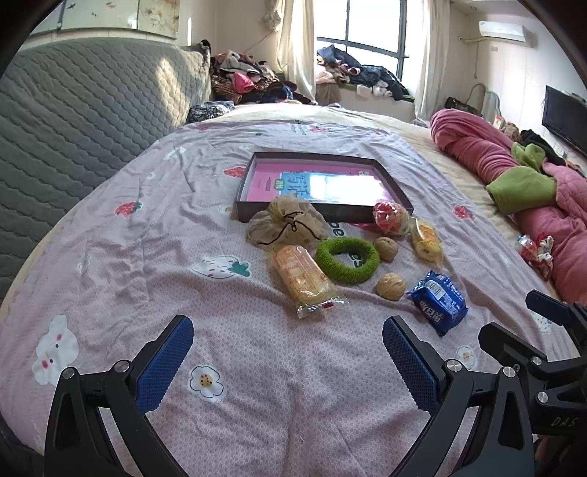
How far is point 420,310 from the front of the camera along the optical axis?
0.732 ft

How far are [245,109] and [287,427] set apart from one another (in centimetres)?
156.3

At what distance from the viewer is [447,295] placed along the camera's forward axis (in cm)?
21.3

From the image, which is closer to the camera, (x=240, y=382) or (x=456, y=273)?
(x=240, y=382)

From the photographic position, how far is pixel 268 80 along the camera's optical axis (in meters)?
1.589

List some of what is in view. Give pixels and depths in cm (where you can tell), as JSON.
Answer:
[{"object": "beige mesh pouch", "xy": [287, 224]}, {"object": "red wrapped sweet", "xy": [390, 217], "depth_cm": 29.9}, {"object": "shallow dark box", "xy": [252, 171], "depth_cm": 46.9}, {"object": "yellow snack", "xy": [425, 239], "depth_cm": 28.7}, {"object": "window", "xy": [375, 27]}, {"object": "blue packet", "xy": [438, 299], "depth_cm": 20.9}]

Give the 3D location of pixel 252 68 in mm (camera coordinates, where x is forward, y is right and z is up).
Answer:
(1484, -323, 1597)

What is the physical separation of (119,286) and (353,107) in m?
2.999

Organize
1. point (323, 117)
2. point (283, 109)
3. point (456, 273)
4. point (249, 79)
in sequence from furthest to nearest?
point (249, 79) > point (283, 109) > point (323, 117) > point (456, 273)

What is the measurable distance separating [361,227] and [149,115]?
96.8 cm

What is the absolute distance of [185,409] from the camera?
14.4cm

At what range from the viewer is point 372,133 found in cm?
82.8

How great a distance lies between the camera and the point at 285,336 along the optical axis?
0.204 m

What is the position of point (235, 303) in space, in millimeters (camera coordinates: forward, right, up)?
(231, -57, -55)

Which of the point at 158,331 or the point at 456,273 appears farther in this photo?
the point at 456,273

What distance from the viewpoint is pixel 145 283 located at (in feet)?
0.789

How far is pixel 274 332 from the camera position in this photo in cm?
20.7

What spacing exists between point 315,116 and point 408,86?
8.270 ft
